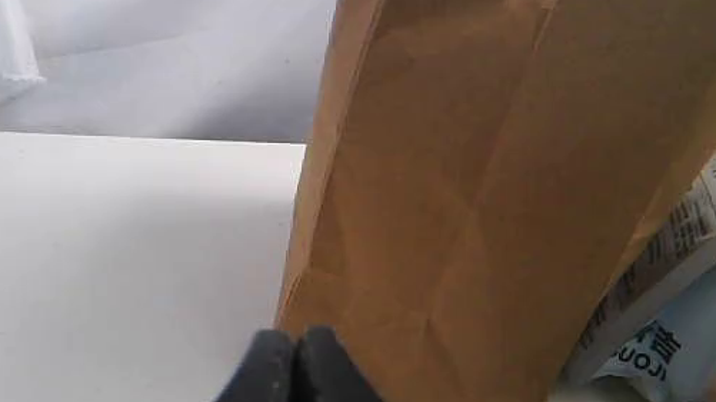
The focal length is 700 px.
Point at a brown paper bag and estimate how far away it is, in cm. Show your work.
Location: (510, 129)
Opposite edges: (317, 117), (678, 194)
Apparent size = sqrt((678 - 317)^2 + (194 - 117)^2) = 369 px
Physical size: about 15.5 cm
Distance = focal length * physical size / apparent size = 700 * 15.5 / 369 = 29.4 cm
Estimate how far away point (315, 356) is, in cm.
10.2
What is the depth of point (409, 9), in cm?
27.9
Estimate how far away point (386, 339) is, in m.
0.35
